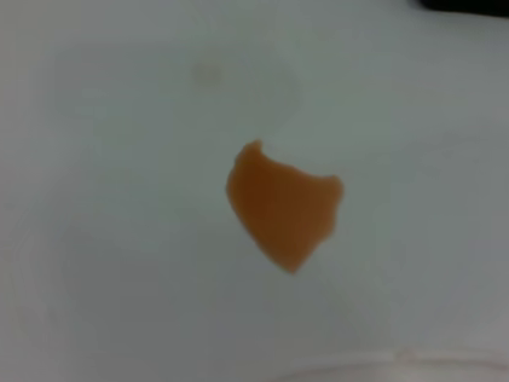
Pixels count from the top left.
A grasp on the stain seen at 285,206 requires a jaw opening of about 4.4 cm.
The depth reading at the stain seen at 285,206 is 28.5 cm.
